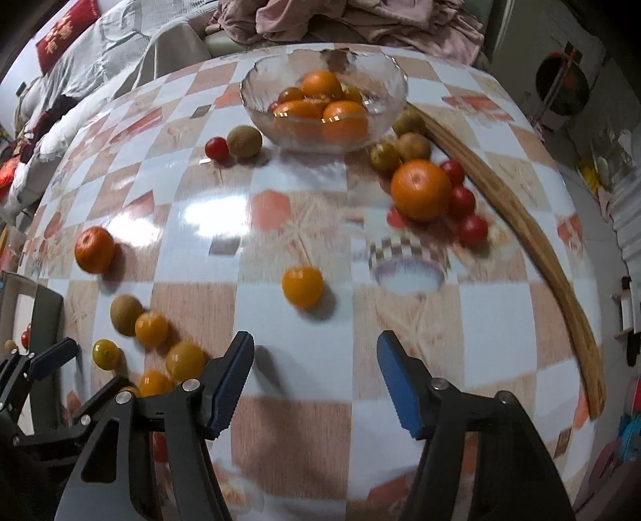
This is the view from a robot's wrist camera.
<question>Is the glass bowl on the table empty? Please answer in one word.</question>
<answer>No</answer>
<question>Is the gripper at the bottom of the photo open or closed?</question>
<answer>The gripper is open.</answer>
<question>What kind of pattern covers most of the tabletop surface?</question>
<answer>The tabletop is covered with a checkered pattern of pale and tan squares.</answer>
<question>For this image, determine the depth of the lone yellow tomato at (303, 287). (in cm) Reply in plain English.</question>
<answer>The depth is 11.8 cm.</answer>
